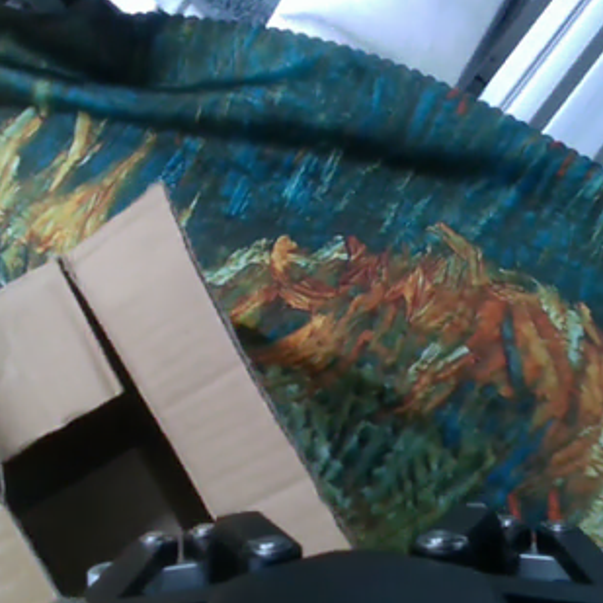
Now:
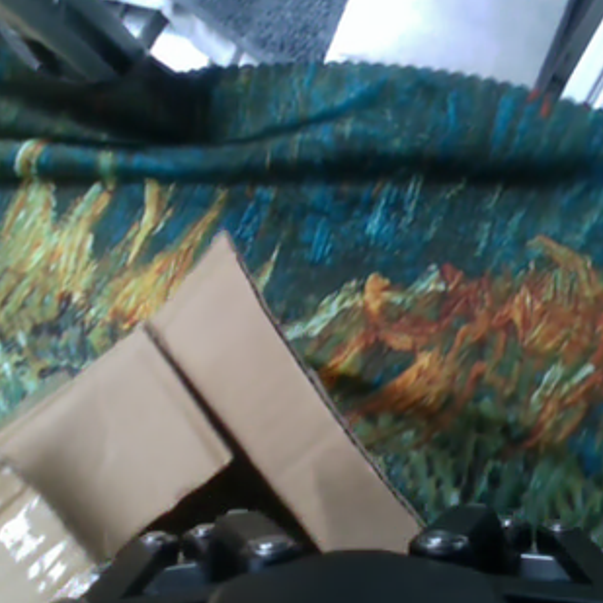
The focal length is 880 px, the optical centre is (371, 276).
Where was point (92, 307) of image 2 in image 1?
[10, 226]
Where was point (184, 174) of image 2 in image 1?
[116, 113]
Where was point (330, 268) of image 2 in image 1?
[244, 224]
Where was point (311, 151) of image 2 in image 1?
[240, 111]
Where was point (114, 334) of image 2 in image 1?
[27, 256]
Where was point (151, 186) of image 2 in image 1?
[82, 119]
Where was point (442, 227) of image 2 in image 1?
[353, 201]
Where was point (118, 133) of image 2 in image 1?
[57, 63]
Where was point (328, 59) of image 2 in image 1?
[270, 24]
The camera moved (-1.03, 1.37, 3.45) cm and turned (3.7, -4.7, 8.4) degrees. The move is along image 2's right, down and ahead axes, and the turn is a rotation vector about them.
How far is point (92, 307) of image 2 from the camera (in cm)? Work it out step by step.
In image 1: (10, 226)
Lens distortion: small
Corrected for the turn = (10, 226) rotated by (-3.7, 4.7, -8.4) degrees = (92, 330)
Parallax in y = 330 − 307 = 23 px
Pixels from centre = 330 − 276 = 54 px
Depth = (focal length × move down − pixels from centre × move ahead) ÷ parallax = (880 × 1.37 − 54 × 3.45) ÷ 23 = (1205.6 − 186.3) ÷ 23 = 1019.3 ÷ 23 = 44.3 cm
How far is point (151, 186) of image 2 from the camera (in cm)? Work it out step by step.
In image 1: (82, 119)
Lens distortion: small
Corrected for the turn = (82, 119) rotated by (-3.7, 4.7, -8.4) degrees = (147, 217)
Parallax in y = 217 − 186 = 31 px
Pixels from centre = 217 − 276 = -59 px
Depth = (focal length × move down − pixels from centre × move ahead) ÷ parallax = (880 × 1.37 − (-59) × 3.45) ÷ 31 = (1205.6 − (-203.55)) ÷ 31 = 1409.15 ÷ 31 = 45.5 cm
